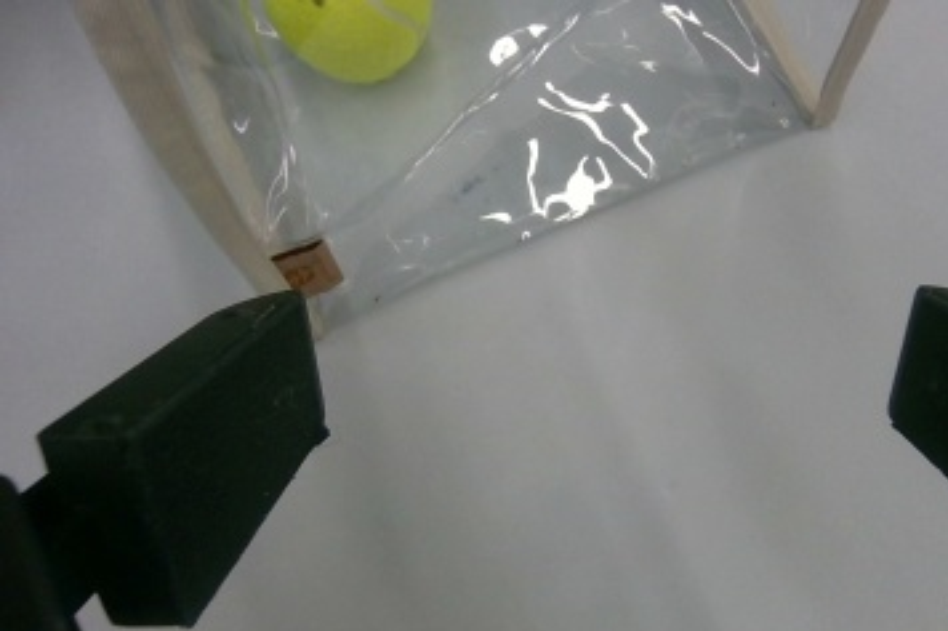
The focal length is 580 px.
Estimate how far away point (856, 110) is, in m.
0.263
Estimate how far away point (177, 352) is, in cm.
7.0
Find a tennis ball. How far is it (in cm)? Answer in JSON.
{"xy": [355, 38], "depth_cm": 23.3}
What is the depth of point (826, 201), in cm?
25.2
